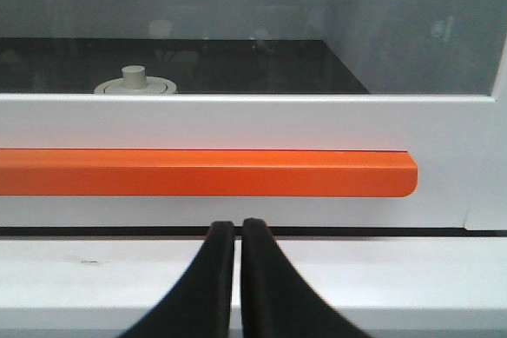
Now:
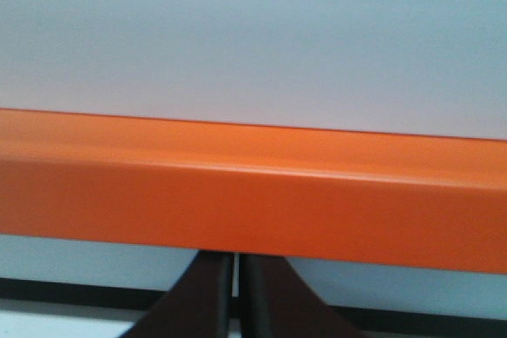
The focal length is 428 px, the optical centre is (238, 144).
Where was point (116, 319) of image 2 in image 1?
[147, 240]
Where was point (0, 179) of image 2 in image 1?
[112, 170]
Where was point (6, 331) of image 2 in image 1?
[94, 250]
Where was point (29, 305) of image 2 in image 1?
[104, 238]
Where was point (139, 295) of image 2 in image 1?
[157, 229]
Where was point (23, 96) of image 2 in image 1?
[113, 139]
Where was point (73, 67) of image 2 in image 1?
[135, 127]
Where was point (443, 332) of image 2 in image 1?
[297, 234]
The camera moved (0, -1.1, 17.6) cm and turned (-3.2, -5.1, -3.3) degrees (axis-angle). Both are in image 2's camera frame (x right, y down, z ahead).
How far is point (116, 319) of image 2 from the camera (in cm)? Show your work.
Same point in image 1: (147, 240)
Lens distortion: small
Corrected for the turn = (147, 240) rotated by (3.2, 5.1, 3.3) degrees = (182, 210)
Parallax in y = 210 - 319 = -109 px
Pixels from centre = 210 - 144 = 66 px
Depth = (focal length × move down - pixels from centre × move ahead) / parallax = (428 × (-1.1) - 66 × 17.6) / (-109) = (-470.8 - 1161.6) / (-109) = -1632.4 / (-109) = 15.0 cm
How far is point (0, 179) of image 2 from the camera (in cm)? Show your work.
Same point in image 1: (112, 170)
Lens distortion: small
Corrected for the turn = (112, 170) rotated by (3.2, 5.1, 3.3) degrees = (152, 140)
Parallax in x = 152 - 0 = 152 px
Pixels from centre = 152 - 238 = -86 px
Depth = (focal length × move right - pixels from centre × move ahead) / parallax = (428 × 0 - (-86) × 17.6) / 152 = (0 - (-1513.6)) / 152 = 1513.6 / 152 = 10.0 cm
